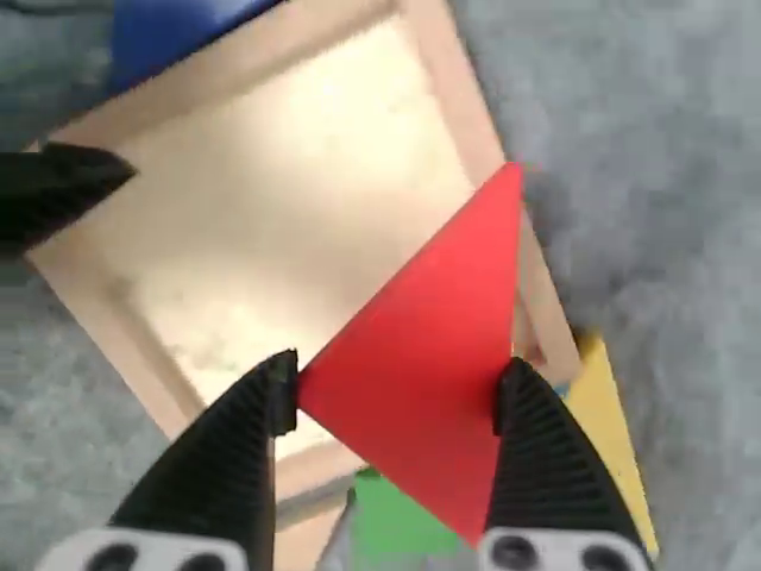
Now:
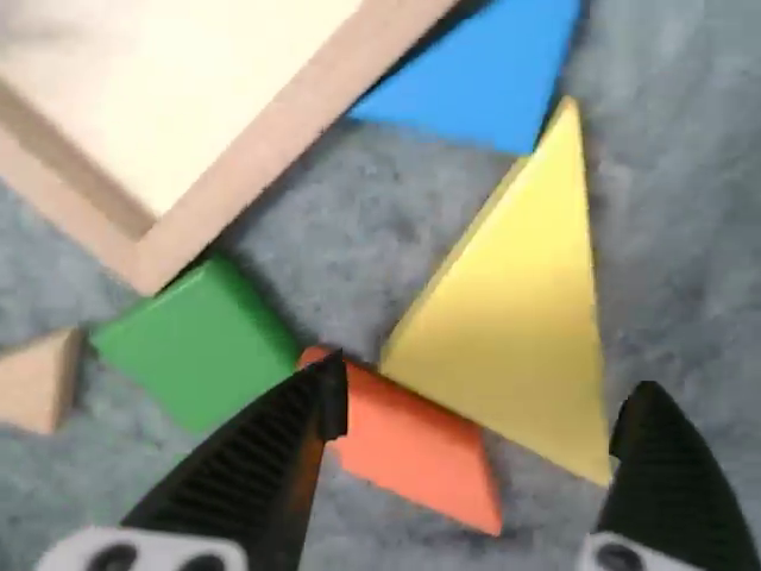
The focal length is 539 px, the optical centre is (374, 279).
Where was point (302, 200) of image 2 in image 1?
hidden
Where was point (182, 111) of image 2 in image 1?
hidden
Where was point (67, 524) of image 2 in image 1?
out of view
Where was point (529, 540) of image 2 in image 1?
out of view
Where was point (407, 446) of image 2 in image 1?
out of view
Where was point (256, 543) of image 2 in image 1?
on the gripper
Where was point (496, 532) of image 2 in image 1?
out of view
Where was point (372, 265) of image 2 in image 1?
hidden
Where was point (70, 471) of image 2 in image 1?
out of view
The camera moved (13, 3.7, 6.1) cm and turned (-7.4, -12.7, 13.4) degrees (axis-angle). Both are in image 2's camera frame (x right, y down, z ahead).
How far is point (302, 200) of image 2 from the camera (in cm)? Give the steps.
In image 1: hidden, so can't triangulate
Depth ≈ 12.1 cm
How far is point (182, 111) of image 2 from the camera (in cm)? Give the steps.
In image 1: hidden, so can't triangulate
Depth ≈ 10.9 cm
